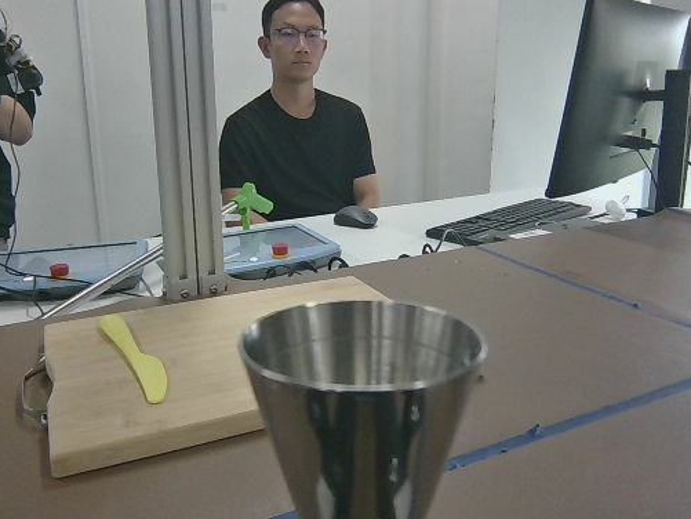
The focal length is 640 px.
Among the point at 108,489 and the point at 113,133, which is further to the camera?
the point at 113,133

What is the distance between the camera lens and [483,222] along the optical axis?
137.7 centimetres

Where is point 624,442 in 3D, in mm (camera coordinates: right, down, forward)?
(187, 123, 445)

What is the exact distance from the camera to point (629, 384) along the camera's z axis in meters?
0.524

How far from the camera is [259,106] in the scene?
1.838 meters

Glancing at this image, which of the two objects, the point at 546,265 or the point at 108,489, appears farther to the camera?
the point at 546,265

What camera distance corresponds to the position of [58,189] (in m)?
2.369

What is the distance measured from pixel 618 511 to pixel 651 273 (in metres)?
0.477

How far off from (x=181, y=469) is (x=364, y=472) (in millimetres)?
328

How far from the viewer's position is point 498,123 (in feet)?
8.023

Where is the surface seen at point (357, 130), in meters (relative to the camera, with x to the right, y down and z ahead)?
(0.037, -0.386, 1.908)

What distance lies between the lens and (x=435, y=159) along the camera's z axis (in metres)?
2.705

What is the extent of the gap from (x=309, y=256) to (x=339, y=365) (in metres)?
0.967

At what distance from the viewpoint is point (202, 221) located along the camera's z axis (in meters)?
0.679

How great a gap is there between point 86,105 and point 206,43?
1924 millimetres

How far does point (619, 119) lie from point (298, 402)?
3.813 feet

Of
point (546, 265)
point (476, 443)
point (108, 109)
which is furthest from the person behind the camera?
point (108, 109)

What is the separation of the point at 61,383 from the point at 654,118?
118.1 cm

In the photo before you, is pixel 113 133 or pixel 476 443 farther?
pixel 113 133

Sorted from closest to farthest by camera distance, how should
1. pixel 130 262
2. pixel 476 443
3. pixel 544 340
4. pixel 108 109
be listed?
pixel 476 443
pixel 544 340
pixel 130 262
pixel 108 109

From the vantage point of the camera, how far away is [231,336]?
0.570 metres

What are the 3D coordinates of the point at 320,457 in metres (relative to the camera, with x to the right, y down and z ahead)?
(-0.005, 0.036, 0.119)

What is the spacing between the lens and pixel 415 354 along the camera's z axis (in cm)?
15.3
